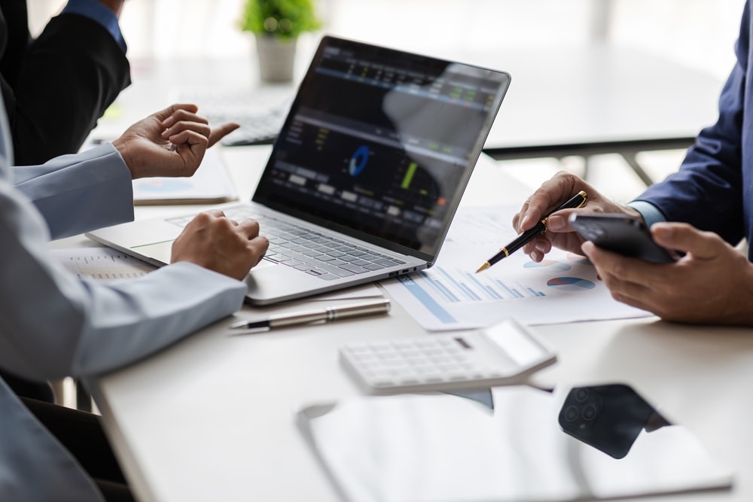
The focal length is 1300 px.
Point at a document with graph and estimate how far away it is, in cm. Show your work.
Pixel: (501, 281)
Opposite edges: (384, 281), (648, 312)
Span in pixels = √((648 - 384)² + (312 - 281)²) = 266 px
Actual span ≈ 24.9 cm
Distance = focal length · actual span / span in pixels = 1300 · 24.9 / 266 = 121.7 cm
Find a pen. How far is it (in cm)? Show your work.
Pixel: (318, 314)
Opposite edges: (230, 327), (388, 304)
Span in pixels = √((388 - 230)² + (327 - 304)²) = 160 px
Actual span ≈ 13.8 cm
Distance = focal length · actual span / span in pixels = 1300 · 13.8 / 160 = 112.1 cm
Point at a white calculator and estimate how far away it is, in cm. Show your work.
Pixel: (448, 359)
Opposite edges: (346, 366), (552, 351)
Span in pixels = √((552 - 346)² + (366 - 351)²) = 207 px
Actual span ≈ 16.5 cm
Distance = focal length · actual span / span in pixels = 1300 · 16.5 / 207 = 103.6 cm
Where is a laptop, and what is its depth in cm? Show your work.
Pixel: (355, 171)
Opposite edges: (159, 265), (505, 72)
Span in pixels = √((505 - 159)² + (265 - 72)²) = 396 px
Actual span ≈ 40.3 cm
Distance = focal length · actual span / span in pixels = 1300 · 40.3 / 396 = 132.3 cm
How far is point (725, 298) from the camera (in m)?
1.115
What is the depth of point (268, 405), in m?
0.994
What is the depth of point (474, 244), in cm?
133.4
